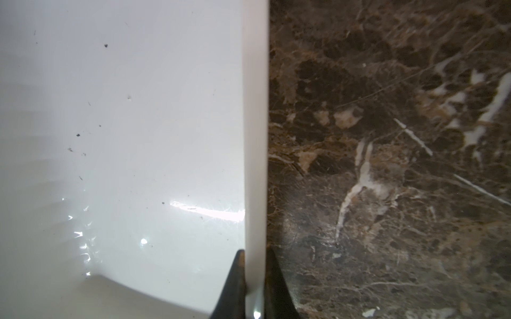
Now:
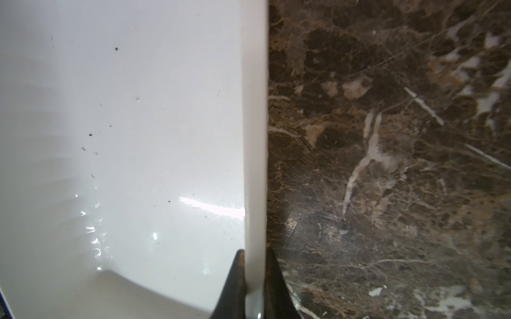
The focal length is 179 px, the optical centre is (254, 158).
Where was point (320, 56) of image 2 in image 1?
[312, 86]
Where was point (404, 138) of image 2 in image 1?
[395, 167]
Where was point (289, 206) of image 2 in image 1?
[283, 229]
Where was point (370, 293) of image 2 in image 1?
[363, 314]
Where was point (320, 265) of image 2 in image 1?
[314, 286]
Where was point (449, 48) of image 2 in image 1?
[436, 83]
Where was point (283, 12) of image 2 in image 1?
[274, 42]
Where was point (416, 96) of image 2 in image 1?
[406, 127]
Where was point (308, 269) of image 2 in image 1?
[303, 290]
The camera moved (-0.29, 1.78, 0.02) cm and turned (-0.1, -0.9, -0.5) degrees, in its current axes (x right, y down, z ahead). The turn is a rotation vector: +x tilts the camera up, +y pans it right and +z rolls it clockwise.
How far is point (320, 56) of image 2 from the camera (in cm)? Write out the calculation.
In image 1: (312, 86)
Lens distortion: small, but non-square pixels can throw off triangulation
Estimated depth ~ 11.4 cm
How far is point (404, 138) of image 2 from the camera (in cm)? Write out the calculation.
In image 1: (395, 167)
Lens distortion: small
With the camera's turn undone = (395, 167) rotated by (0.1, 0.9, 0.5) degrees = (400, 168)
Disparity in y = 168 - 138 = 30 px
Pixels from centre = 168 - 158 = 10 px
Depth = (focal length * move down - pixels from centre * move ahead) / disparity = (179 * 1.78 - 10 * 0.02) / 30 = (318.62 - 0.2) / 30 = 318.42 / 30 = 10.6 cm
